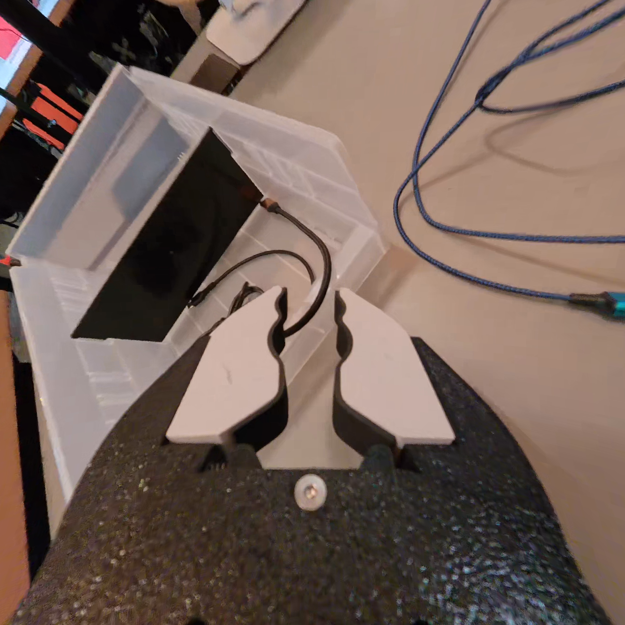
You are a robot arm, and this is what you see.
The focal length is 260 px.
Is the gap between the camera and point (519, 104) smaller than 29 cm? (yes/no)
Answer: Yes
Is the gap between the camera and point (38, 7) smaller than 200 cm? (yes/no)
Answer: Yes
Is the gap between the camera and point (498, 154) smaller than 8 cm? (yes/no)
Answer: No
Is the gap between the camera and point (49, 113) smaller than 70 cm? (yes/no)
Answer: No
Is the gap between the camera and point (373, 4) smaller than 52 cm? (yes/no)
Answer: Yes
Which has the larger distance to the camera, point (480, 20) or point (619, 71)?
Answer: Point (480, 20)
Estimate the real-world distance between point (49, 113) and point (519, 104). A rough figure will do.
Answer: Approx. 240 cm
